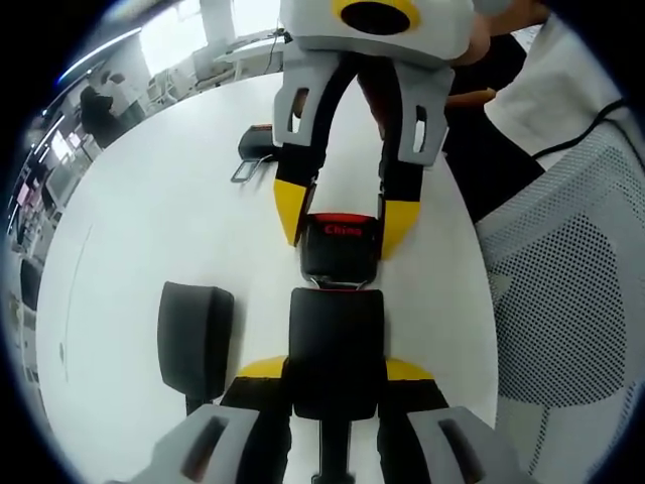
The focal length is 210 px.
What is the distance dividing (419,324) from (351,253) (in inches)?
2.65

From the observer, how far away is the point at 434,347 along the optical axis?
123mm

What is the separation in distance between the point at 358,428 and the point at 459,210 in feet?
0.64

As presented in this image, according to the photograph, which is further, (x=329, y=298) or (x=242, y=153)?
(x=242, y=153)

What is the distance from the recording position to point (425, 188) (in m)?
0.18

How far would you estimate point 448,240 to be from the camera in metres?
0.16

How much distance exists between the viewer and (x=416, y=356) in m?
0.12

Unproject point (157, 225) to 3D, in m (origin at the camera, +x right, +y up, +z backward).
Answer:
(-0.177, 0.032, -0.165)

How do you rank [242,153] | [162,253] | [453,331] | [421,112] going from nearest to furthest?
[421,112]
[453,331]
[162,253]
[242,153]

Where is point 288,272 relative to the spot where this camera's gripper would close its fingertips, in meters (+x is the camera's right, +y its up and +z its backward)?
(-0.032, 0.047, -0.031)

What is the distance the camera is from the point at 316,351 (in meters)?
0.10

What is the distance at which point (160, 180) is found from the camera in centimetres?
19.4

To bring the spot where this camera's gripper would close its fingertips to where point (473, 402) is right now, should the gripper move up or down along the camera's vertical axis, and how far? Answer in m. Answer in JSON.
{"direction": "down", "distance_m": 0.048}

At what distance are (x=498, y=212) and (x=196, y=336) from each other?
0.812ft

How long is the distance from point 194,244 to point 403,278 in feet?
0.56

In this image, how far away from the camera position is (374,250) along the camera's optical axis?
130 millimetres

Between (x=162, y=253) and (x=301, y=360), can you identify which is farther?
(x=162, y=253)

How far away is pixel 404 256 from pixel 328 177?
0.316ft

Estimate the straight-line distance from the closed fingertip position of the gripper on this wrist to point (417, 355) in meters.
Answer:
0.05

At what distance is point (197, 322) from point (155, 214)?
5.97 inches

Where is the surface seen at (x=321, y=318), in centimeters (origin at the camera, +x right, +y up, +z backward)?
(-0.4, -3.0, -10.1)

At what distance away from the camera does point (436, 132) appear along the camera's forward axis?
0.09 meters

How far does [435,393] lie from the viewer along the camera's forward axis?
0.215ft

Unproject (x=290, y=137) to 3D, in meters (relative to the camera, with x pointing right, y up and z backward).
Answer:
(-0.022, 0.067, -0.105)

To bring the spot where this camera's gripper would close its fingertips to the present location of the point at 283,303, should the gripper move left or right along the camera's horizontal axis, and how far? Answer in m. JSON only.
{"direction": "left", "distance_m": 0.034}

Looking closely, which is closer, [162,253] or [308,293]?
[308,293]

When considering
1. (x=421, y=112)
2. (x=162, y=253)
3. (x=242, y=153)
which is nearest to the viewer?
(x=421, y=112)
